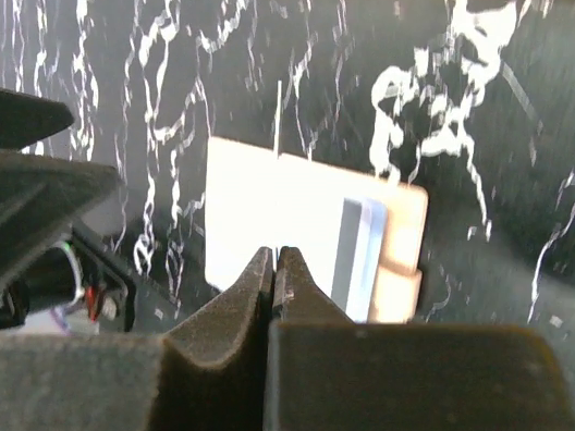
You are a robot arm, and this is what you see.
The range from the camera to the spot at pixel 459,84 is 0.204 m.
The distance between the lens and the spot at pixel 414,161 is 0.225 m.
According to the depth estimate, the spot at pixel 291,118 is 0.272 m from the camera.
